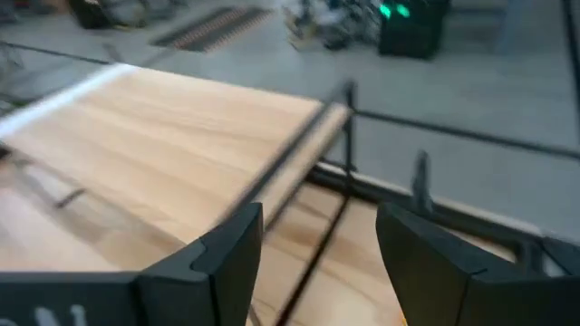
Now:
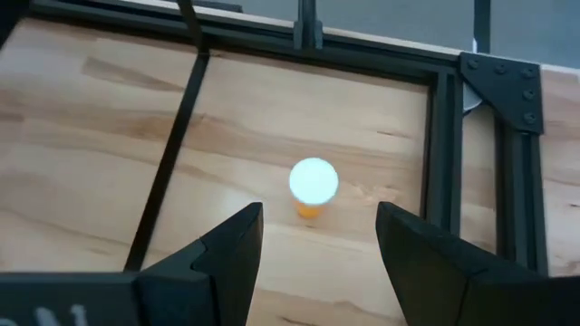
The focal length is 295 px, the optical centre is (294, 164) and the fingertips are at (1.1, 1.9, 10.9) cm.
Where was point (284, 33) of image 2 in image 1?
[403, 196]
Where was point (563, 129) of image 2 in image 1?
out of view
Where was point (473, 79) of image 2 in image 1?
[555, 255]
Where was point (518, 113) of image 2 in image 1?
out of view
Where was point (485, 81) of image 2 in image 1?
[566, 258]
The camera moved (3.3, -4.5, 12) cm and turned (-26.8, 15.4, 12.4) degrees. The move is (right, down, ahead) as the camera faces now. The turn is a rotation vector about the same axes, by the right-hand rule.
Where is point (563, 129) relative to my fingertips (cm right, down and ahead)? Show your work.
Same point in image 1: out of view, so can't triangulate
Depth ≈ 22.1 cm
Right of the camera ≈ 20.4 cm
Down from the camera ≈ -2.7 cm
Offset = (right, down, depth) - fingertips = (20.4, -2.7, 22.1) - (1.1, 1.9, 10.9) = (19.3, -4.6, 11.2) cm
If I closed now, would that point be between the fingertips? no
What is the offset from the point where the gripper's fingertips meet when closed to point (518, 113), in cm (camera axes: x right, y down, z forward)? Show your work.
Same point in image 1: out of view, so can't triangulate
Depth ≈ 21.0 cm
Right of the camera ≈ 16.2 cm
Down from the camera ≈ -3.7 cm
Offset = (right, down, depth) - fingertips = (16.2, -3.7, 21.0) - (1.1, 1.9, 10.9) = (15.1, -5.6, 10.1) cm
If I closed now, would that point be between the fingertips? no
